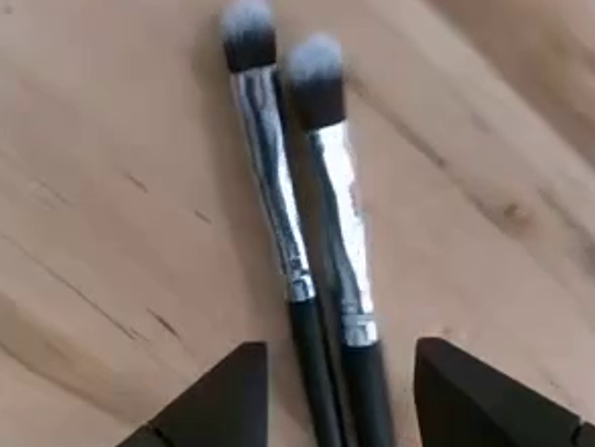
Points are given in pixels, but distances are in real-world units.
[request] I want to know how far the spot at pixel column 561, row 94 is from the spot at pixel column 124, row 161. Roughly is fine.
[reply] around 7 cm
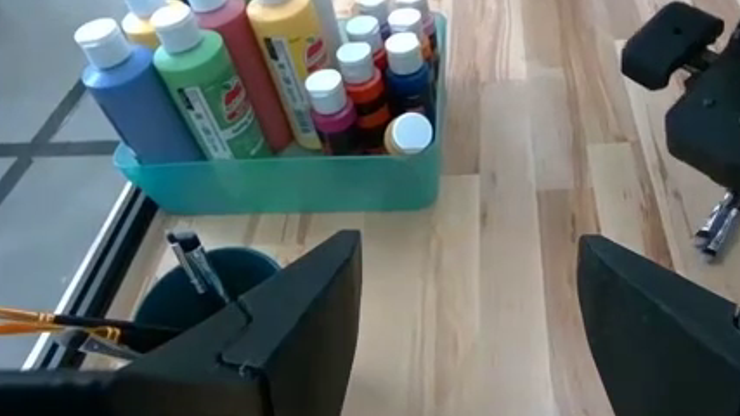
[request] I want to know how far the spot at pixel column 349, row 198 is from the spot at pixel column 626, row 325. Roughly is fine.
[reply] around 36 cm
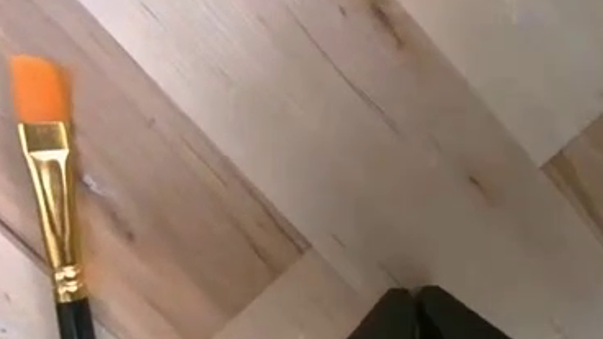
[request] I want to know how far the spot at pixel column 233, row 195 is from the spot at pixel column 27, row 100. Roughly is fine.
[reply] around 4 cm
